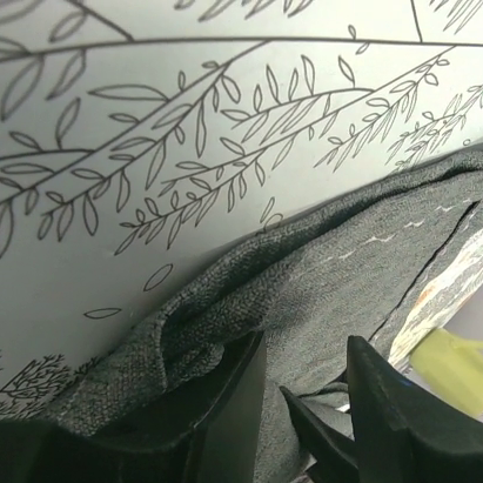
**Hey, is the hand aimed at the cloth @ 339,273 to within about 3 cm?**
yes

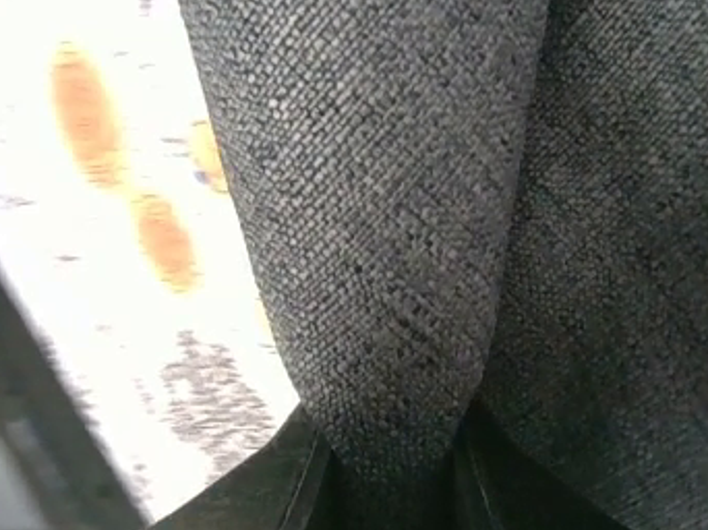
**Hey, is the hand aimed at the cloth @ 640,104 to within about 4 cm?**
no

